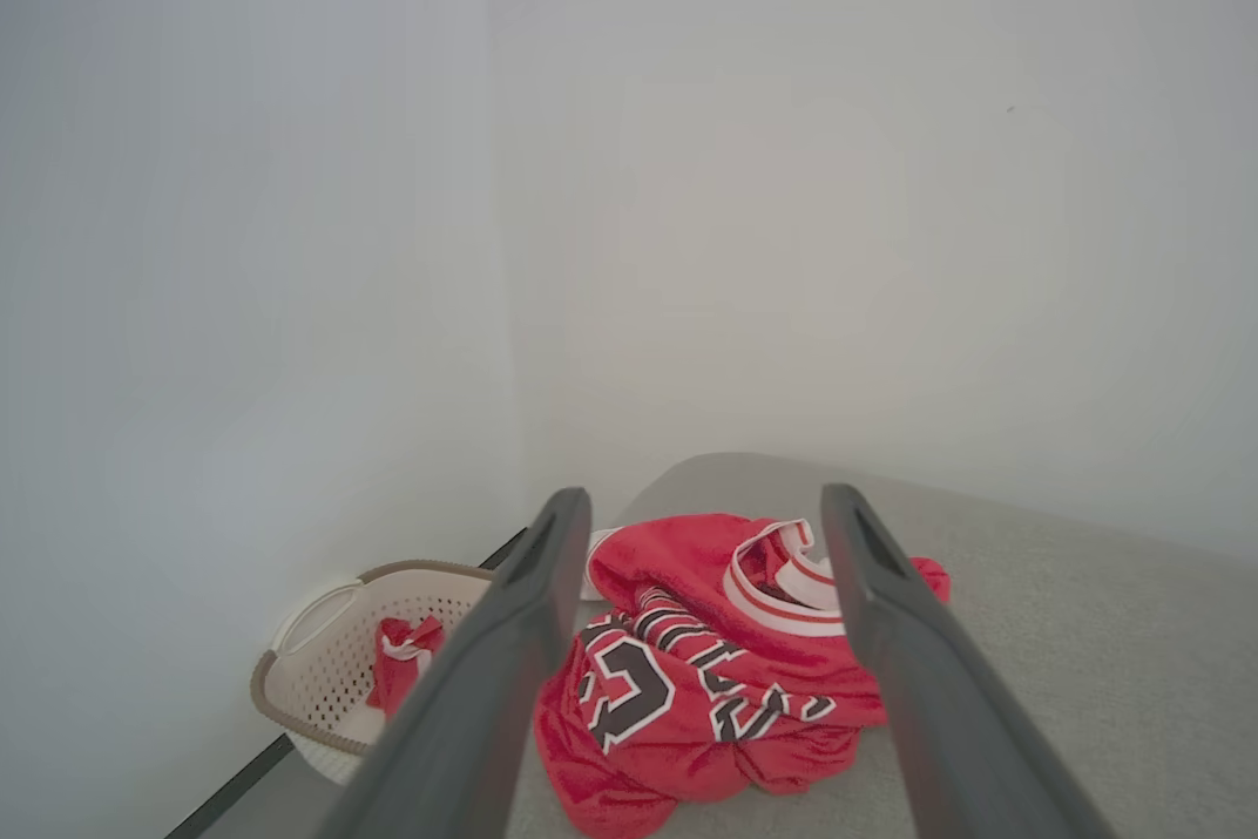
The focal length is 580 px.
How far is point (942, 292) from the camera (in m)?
0.583
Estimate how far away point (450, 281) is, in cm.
66.8
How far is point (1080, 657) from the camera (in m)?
0.325
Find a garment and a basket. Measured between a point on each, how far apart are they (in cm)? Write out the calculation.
Garment: at (704, 656), depth ~ 25.9 cm
Basket: at (327, 656), depth ~ 59.4 cm
Offset in the image plane ~ 43.1 cm
Depth offset = 59.4 - 25.9 = 33.5 cm
Straight-line distance = sqrt(offset in the image plane**2 + depth offset**2) = sqrt(43.1**2 + 33.5**2) = 54.6 cm
